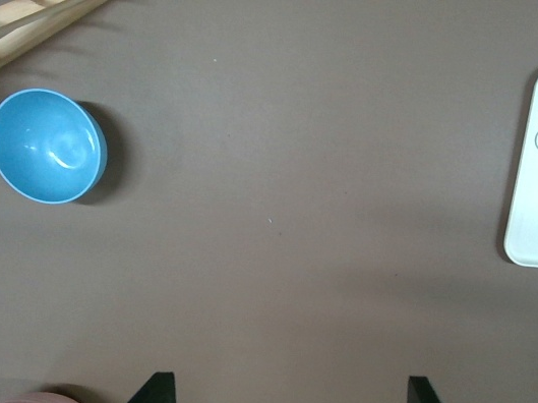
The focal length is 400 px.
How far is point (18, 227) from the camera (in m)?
0.549
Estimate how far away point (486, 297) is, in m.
0.569
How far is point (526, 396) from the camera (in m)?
0.602
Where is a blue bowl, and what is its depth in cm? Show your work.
Position in the image: (48, 145)
Edge pixels: (9, 183), (83, 109)
Size in pixels = √((83 − 9)² + (183 − 109)²) = 105 px
True size ≈ 13.1 cm
Depth = focal length × true size / size in pixels = 400 × 13.1 / 105 = 49.9 cm
